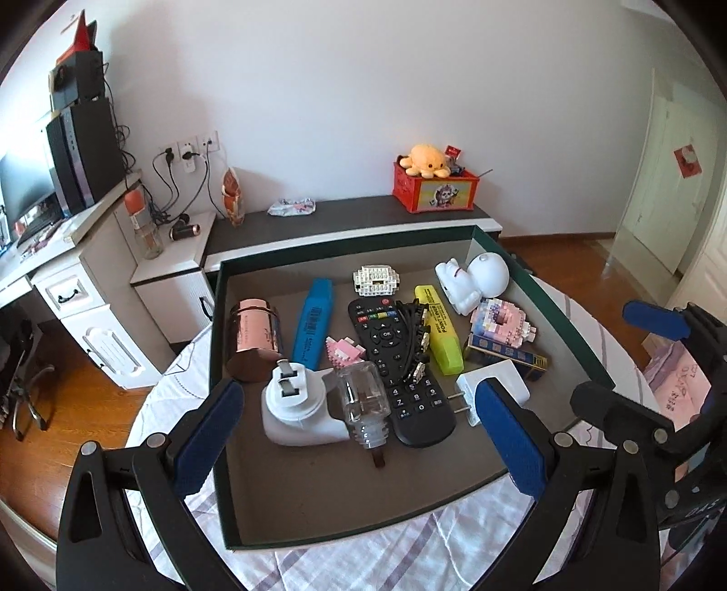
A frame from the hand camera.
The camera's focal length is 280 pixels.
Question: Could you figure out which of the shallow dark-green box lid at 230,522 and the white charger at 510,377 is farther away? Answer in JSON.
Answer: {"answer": "white charger"}

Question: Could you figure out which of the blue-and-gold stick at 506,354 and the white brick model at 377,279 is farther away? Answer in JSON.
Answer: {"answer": "white brick model"}

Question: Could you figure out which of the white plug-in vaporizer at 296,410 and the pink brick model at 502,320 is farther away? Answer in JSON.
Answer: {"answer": "pink brick model"}

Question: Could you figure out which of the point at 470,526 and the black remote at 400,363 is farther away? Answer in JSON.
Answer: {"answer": "black remote at 400,363"}

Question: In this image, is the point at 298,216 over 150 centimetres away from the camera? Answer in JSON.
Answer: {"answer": false}

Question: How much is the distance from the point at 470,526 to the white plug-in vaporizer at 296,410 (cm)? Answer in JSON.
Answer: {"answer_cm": 14.5}

